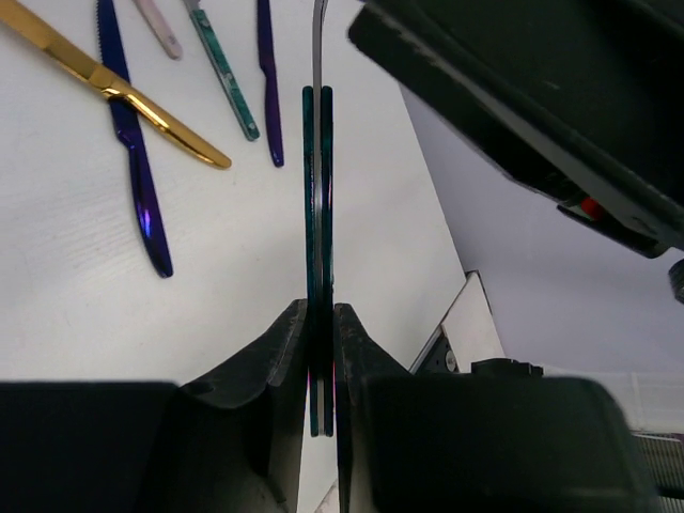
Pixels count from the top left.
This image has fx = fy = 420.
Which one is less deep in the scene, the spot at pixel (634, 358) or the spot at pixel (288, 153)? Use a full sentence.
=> Depth-wise, of the spot at pixel (634, 358) and the spot at pixel (288, 153), the nearer is the spot at pixel (288, 153).
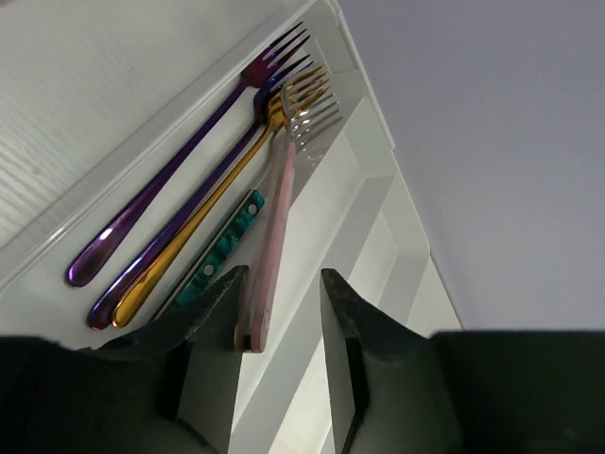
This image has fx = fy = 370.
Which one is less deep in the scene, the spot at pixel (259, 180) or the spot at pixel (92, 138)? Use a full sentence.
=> Depth-wise, of the spot at pixel (259, 180) and the spot at pixel (92, 138), the nearer is the spot at pixel (92, 138).
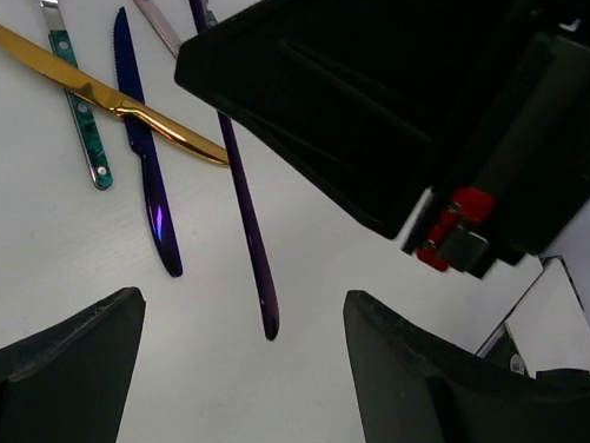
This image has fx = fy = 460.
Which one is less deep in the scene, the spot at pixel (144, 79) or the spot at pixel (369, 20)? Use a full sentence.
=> Depth-wise, of the spot at pixel (144, 79) and the spot at pixel (369, 20), the nearer is the spot at pixel (369, 20).
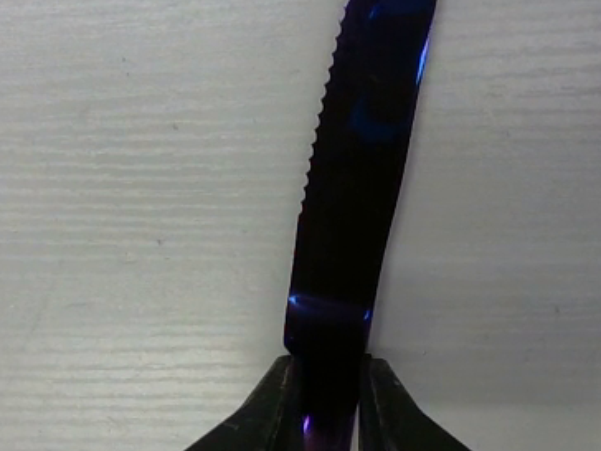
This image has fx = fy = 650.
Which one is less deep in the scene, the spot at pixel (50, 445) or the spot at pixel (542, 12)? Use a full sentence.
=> Depth-wise, of the spot at pixel (50, 445) and the spot at pixel (542, 12), the nearer is the spot at pixel (542, 12).
